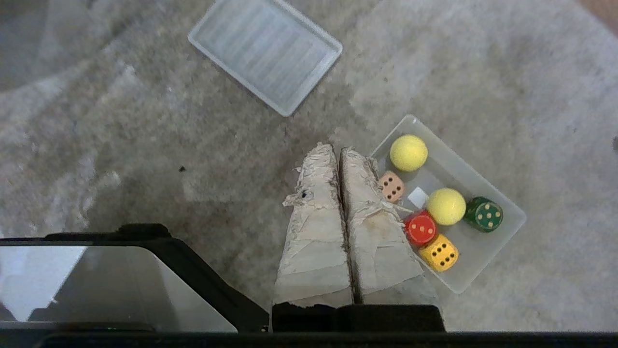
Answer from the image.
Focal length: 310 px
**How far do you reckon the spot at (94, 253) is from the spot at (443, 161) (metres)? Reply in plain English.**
The vector from the spot at (94, 253) to the spot at (443, 161) has a length of 0.543 metres.

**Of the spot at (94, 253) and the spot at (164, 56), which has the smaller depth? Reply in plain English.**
In the depth comparison of the spot at (94, 253) and the spot at (164, 56), the closer one is the spot at (94, 253).

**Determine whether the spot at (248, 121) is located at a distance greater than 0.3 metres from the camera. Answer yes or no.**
Yes

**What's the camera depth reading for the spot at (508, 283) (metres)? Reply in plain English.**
In this image, the depth of the spot at (508, 283) is roughly 0.564 metres.

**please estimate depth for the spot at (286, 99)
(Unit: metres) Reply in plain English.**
The estimated depth of the spot at (286, 99) from the camera is 0.605 metres.

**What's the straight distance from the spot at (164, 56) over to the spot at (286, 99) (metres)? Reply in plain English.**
The spot at (286, 99) lies at a distance from the spot at (164, 56) of about 0.266 metres.

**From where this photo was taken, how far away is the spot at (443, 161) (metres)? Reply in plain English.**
From the lens, the spot at (443, 161) is about 0.557 metres away.

